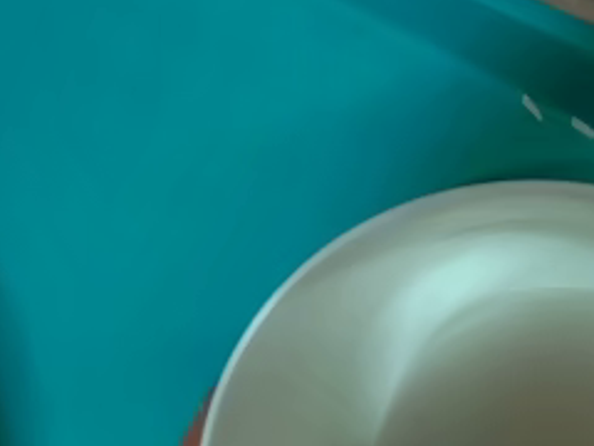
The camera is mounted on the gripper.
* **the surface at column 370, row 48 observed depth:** 179 millimetres
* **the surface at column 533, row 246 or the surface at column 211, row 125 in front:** the surface at column 533, row 246
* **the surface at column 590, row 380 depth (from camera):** 116 millimetres
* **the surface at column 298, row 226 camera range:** 187 millimetres
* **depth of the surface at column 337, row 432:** 140 millimetres
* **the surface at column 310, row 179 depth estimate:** 185 millimetres
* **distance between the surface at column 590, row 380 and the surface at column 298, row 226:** 86 millimetres
